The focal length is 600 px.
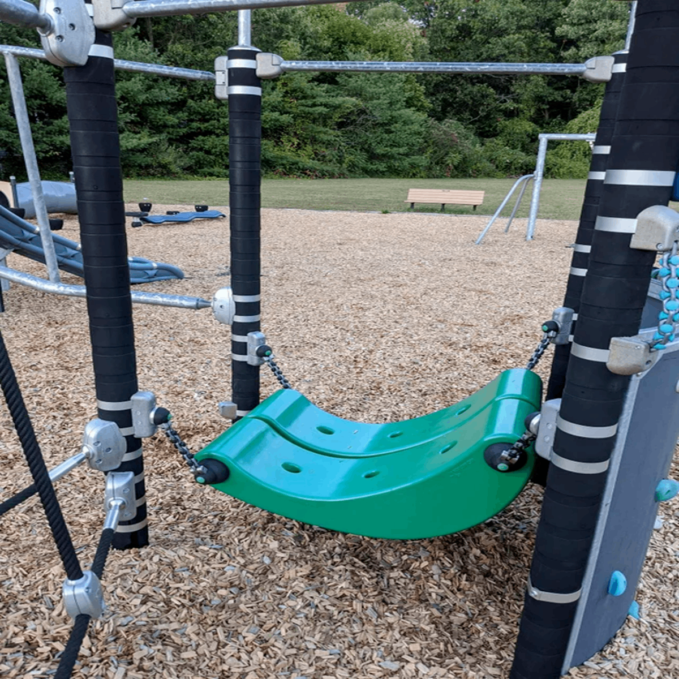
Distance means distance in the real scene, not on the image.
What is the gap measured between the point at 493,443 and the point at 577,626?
20.1 inches

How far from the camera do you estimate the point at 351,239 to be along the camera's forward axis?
9633 millimetres

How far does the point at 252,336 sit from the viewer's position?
272 centimetres

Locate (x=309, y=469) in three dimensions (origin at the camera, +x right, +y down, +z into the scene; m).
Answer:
(-0.11, 0.48, 2.21)

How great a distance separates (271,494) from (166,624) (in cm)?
49

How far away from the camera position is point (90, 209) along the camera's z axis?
1.71 metres

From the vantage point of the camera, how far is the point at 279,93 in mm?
26000

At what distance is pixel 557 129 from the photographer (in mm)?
33156

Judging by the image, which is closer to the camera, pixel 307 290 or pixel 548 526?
pixel 548 526

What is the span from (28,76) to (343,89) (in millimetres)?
13977

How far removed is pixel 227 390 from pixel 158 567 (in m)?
1.77

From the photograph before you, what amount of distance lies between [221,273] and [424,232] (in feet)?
15.6

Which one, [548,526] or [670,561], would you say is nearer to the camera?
[548,526]

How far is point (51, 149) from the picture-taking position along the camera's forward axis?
20750 mm

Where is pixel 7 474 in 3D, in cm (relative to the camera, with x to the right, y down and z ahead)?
(-148, 60, 269)

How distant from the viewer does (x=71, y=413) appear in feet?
11.0

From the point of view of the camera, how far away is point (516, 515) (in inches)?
95.4

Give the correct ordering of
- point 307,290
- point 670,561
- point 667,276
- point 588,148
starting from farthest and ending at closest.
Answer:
point 588,148 → point 307,290 → point 670,561 → point 667,276

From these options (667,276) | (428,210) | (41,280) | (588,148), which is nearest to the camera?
(667,276)

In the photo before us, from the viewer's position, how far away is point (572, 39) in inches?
1304

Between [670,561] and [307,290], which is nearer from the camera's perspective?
[670,561]

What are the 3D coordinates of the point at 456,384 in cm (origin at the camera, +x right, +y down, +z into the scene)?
(77, 30, 395)

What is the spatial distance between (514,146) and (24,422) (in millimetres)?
33743
